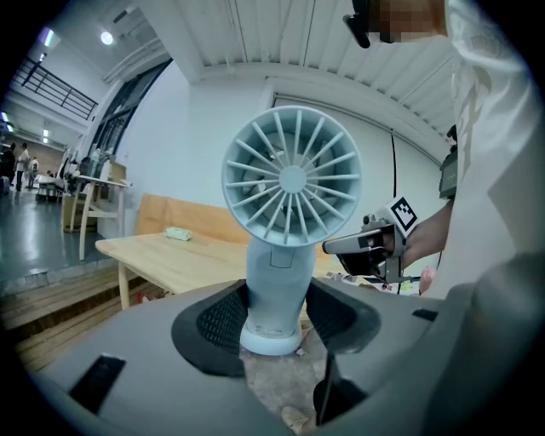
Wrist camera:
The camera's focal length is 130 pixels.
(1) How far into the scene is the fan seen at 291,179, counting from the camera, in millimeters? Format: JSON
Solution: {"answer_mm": 77}
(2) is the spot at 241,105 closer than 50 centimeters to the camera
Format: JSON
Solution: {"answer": false}
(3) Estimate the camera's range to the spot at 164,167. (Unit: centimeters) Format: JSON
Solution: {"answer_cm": 113.8}
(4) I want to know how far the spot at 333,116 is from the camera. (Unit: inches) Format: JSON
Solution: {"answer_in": 52.3}
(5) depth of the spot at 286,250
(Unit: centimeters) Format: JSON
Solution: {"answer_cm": 8.8}
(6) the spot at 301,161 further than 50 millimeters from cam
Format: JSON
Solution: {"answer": true}
